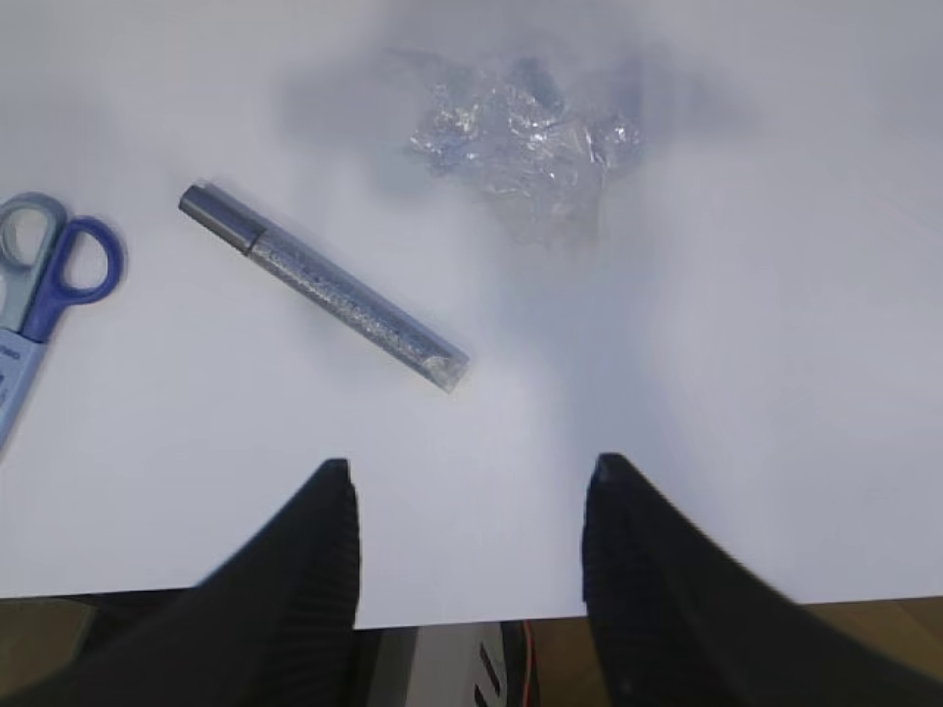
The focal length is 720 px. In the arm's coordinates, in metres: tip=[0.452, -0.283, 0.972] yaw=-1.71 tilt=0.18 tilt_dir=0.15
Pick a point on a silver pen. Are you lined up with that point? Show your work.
Silver pen: pixel (273, 249)
Where the gripper would land: (480, 278)
Error right in the picture ≈ -0.083 m
Error up in the picture ≈ 0.013 m
Picture right, in the arm's axes = (cos(yaw), sin(yaw)) = (cos(-1.71), sin(-1.71)) = (-0.139, -0.990)
Picture up, in the arm's axes = (-sin(yaw), cos(yaw)) = (0.990, -0.139)
Move = error right · picture right + error up · picture up = -0.083 · (-0.139, -0.990) + 0.013 · (0.990, -0.139) = (0.024, 0.080) m
New position = tip + move = (0.452, -0.283) + (0.024, 0.080) = (0.476, -0.203) m
Distance to move = √(0.024² + 0.080²) = 0.084 m
Lined up (within 0.02 m)? 0.084 ≥ 0.02, so no
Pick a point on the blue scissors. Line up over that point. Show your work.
Blue scissors: pixel (40, 293)
Where the gripper would land: (480, 278)
Error right in the picture ≈ -0.179 m
Error up in the picture ≈ -0.007 m
Picture right, in the arm's axes = (cos(yaw), sin(yaw)) = (cos(-1.71), sin(-1.71)) = (-0.139, -0.990)
Picture up, in the arm's axes = (-sin(yaw), cos(yaw)) = (0.990, -0.139)
Move = error right · picture right + error up · picture up = -0.179 · (-0.139, -0.990) + (-0.007) · (0.990, -0.139) = (0.018, 0.178) m
New position = tip + move = (0.452, -0.283) + (0.018, 0.178) = (0.470, -0.105) m
Distance to move = √(0.018² + 0.178²) = 0.179 m
Already lined up (within 0.02 m)? 0.179 ≥ 0.02, so no
